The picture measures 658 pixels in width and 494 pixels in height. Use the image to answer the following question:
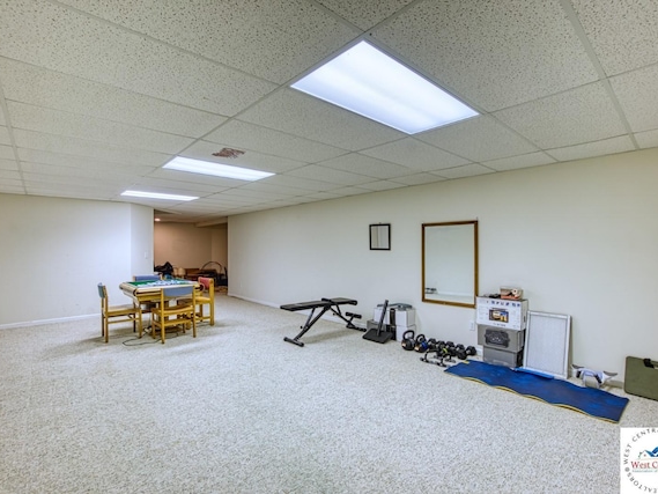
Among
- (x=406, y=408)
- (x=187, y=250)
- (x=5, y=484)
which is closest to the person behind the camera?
(x=5, y=484)

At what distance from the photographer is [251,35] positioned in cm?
143

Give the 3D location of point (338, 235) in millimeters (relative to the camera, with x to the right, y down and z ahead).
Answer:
(164, -213, 6191)

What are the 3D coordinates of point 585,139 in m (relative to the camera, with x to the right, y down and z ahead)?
(2.17, -0.91, 2.86)

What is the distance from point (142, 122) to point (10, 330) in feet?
17.6

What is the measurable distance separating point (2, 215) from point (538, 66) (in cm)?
755

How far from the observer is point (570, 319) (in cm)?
360

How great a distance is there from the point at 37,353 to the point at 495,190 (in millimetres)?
6151

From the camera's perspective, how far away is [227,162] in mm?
3553

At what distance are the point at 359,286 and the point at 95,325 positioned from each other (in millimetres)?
4674

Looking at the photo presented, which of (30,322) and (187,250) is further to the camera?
(187,250)

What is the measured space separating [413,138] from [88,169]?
3.61 m

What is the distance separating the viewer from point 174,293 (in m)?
5.08

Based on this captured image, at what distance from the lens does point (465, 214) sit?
441 centimetres

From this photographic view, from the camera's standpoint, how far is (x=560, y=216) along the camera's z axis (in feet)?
12.1

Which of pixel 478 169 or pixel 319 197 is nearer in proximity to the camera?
pixel 478 169

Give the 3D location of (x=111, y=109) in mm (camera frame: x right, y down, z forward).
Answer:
(-1431, -903, 2140)

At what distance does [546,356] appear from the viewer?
3665 mm

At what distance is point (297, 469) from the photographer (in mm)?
2028

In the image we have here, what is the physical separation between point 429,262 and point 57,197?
259 inches

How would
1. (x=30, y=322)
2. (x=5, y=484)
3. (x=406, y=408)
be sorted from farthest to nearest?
(x=30, y=322) > (x=406, y=408) > (x=5, y=484)

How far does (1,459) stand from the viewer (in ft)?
6.81

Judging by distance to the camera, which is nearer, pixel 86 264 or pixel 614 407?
pixel 614 407
